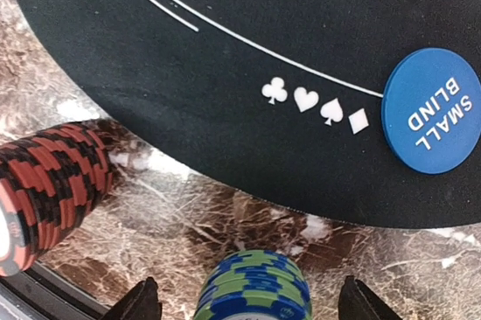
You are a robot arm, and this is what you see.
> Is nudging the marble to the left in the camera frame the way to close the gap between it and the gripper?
Yes
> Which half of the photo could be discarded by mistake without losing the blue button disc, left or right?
Left
